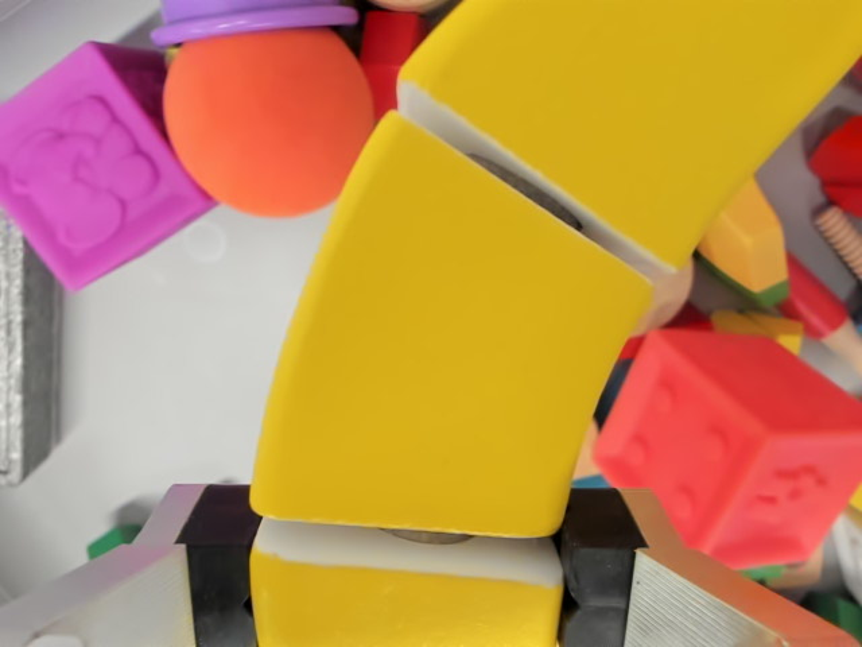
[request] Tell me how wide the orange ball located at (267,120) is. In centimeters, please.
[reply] about 5.8 cm
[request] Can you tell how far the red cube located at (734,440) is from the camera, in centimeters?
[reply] about 19.1 cm
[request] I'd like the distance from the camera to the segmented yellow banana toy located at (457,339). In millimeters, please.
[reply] about 85 mm
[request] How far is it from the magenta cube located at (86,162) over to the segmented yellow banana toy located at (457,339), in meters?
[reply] about 0.169 m
